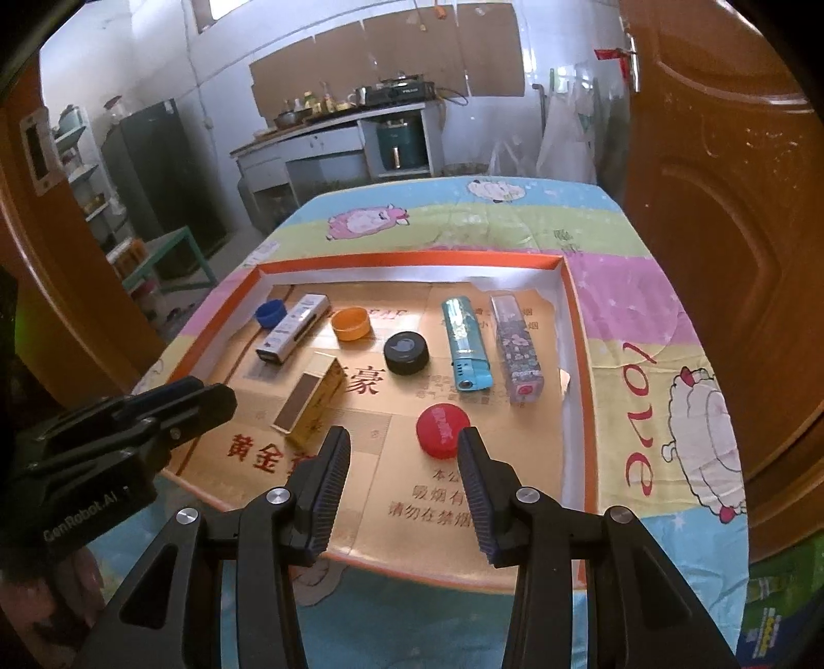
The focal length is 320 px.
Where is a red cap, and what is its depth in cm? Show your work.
Location: (439, 426)
Opposite edges: (429, 455), (452, 404)
Size in the image = √((452 − 429)² + (455 − 404)²) = 56 px
Actual size ≈ 3.0 cm
Distance from the camera = focal length × actual size / size in the image = 320 × 3.0 / 56 = 17.1 cm
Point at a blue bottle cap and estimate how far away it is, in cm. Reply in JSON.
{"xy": [270, 312], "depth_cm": 27.4}
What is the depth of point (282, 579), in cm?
5.0
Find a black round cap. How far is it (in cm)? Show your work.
Location: (405, 351)
Opposite edges: (384, 358), (427, 347)
Size in the image = √((427 − 384)² + (358 − 347)²) = 44 px
Actual size ≈ 2.8 cm
Distance from the camera = focal length × actual size / size in the image = 320 × 2.8 / 44 = 20.4 cm
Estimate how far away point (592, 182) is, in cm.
100.9
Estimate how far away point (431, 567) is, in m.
0.128
